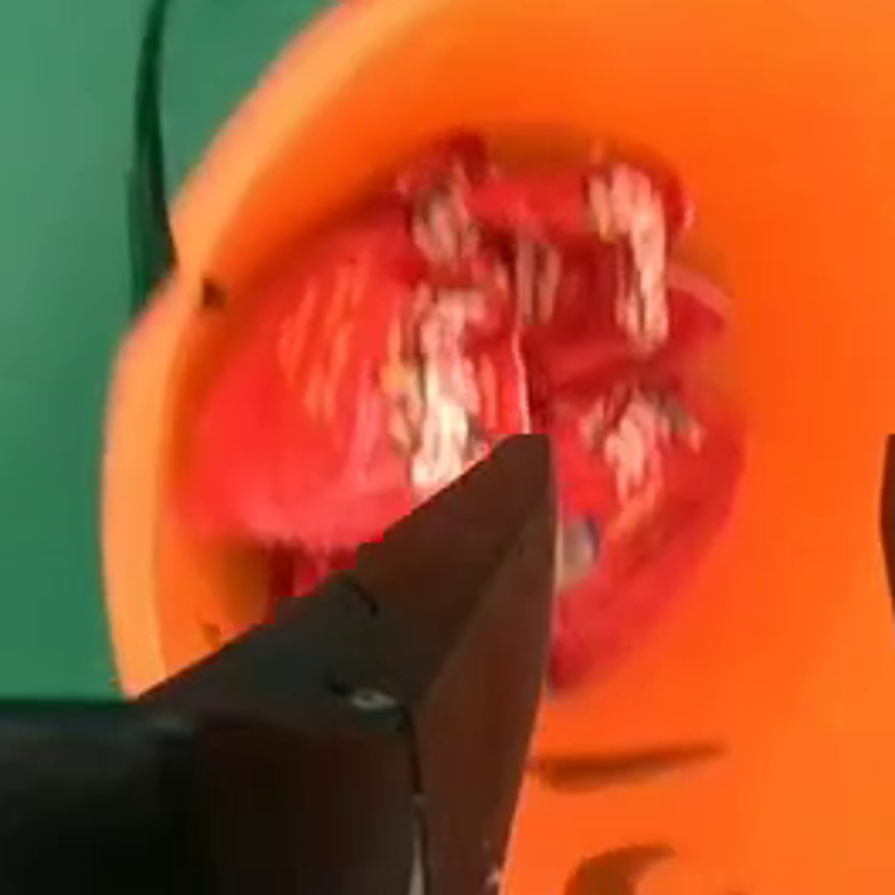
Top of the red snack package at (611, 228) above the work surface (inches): 1.6
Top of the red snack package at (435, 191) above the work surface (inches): 0.9
